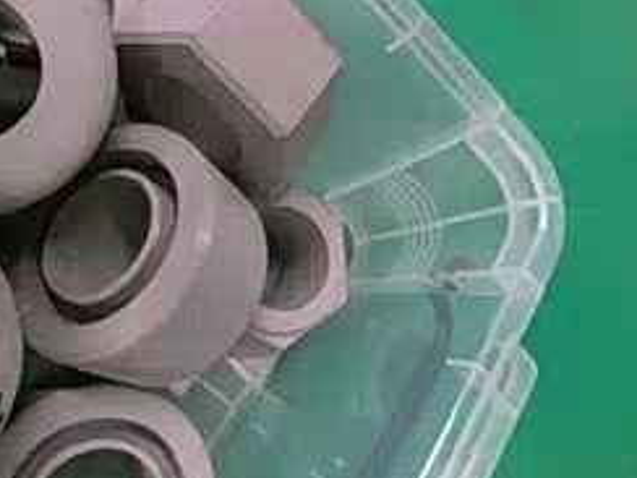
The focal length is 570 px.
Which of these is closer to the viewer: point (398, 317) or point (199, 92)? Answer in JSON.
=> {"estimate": "point (199, 92)"}
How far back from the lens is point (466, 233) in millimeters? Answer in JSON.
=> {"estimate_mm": 262}
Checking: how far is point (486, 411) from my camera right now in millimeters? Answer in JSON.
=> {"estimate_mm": 206}
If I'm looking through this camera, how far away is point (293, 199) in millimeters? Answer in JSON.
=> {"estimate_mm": 273}
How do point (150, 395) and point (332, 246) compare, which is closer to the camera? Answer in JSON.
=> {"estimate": "point (150, 395)"}
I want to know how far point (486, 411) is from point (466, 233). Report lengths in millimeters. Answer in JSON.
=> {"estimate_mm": 84}
